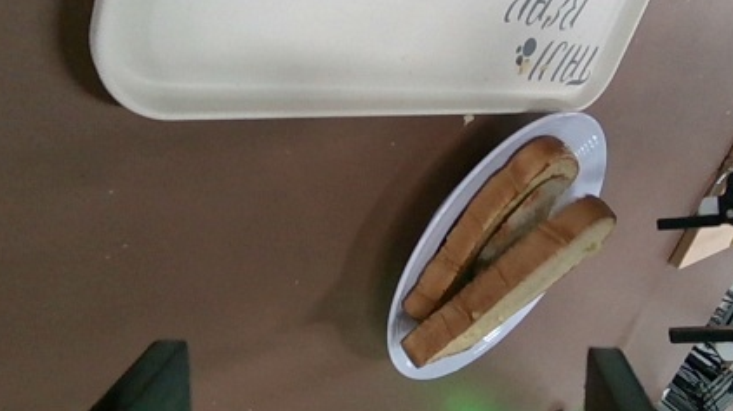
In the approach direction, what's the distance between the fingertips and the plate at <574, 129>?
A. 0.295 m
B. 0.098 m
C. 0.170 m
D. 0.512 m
A
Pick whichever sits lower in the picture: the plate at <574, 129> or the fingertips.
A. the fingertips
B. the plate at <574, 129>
A
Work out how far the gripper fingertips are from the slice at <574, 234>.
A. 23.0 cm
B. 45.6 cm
A
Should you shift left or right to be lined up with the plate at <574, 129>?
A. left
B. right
B
